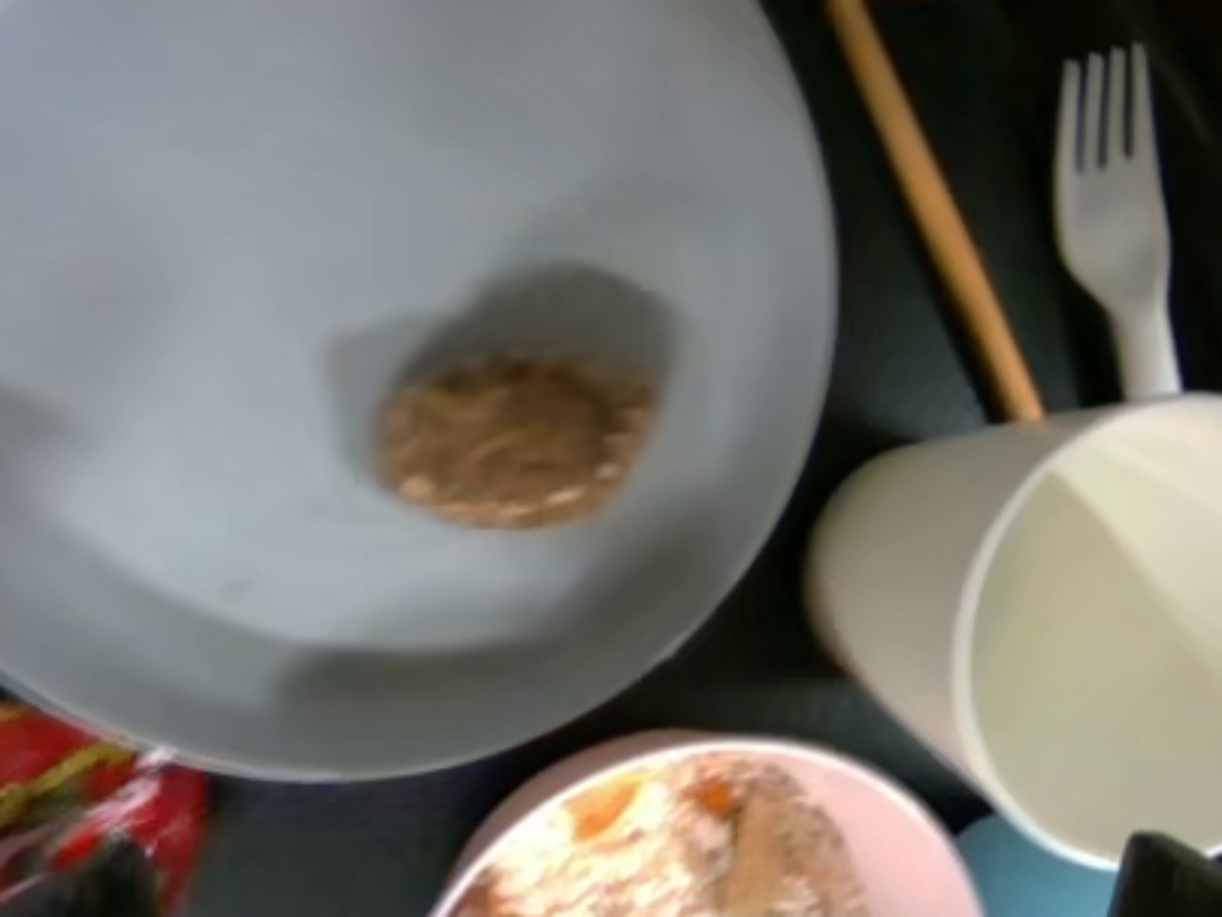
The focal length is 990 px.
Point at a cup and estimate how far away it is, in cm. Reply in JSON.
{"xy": [1096, 570], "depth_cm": 19.7}
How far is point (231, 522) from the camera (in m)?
0.194
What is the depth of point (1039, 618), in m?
0.201
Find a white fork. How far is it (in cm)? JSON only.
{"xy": [1114, 240], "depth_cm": 23.0}
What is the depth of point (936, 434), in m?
0.232
